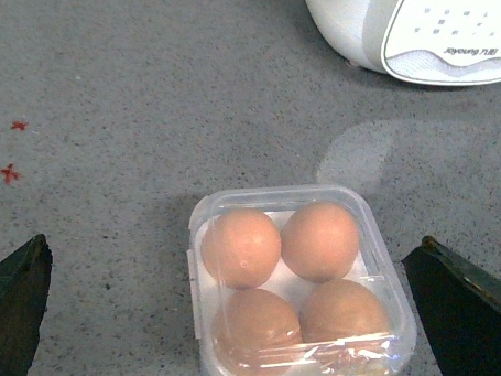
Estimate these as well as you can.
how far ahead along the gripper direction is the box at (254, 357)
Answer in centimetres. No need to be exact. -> Around 4 centimetres forward.
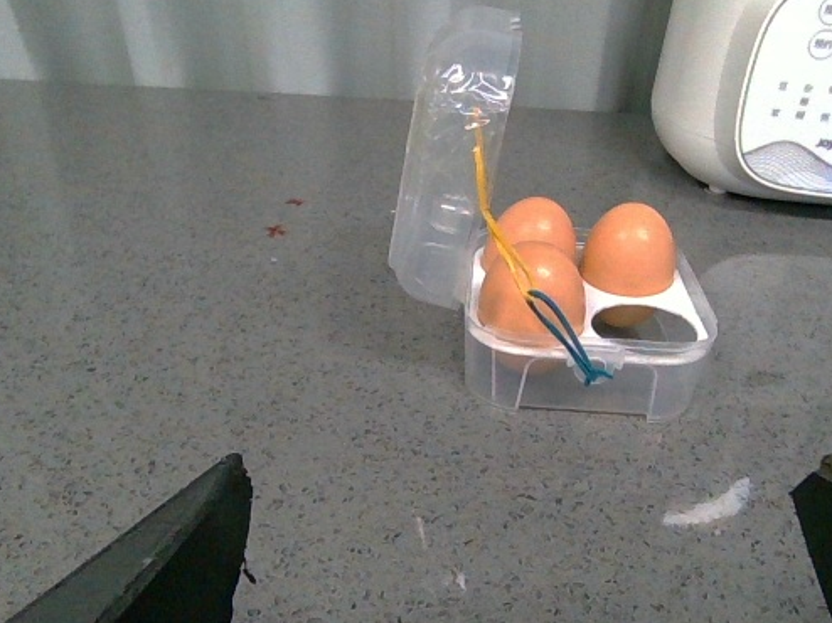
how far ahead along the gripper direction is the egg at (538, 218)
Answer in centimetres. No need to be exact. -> Around 20 centimetres forward.
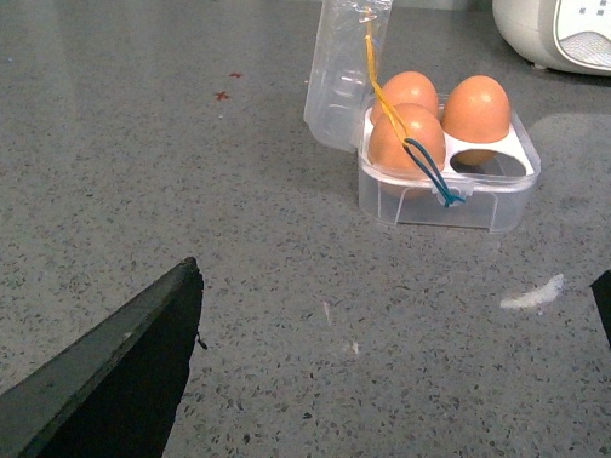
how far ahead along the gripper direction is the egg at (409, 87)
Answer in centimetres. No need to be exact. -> Around 20 centimetres forward.
